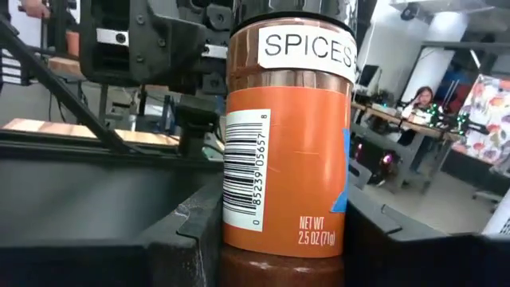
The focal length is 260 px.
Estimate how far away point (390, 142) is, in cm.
320.7
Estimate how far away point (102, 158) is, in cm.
48.7
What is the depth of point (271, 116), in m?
0.08
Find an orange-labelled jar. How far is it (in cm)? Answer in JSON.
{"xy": [288, 136], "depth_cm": 7.6}
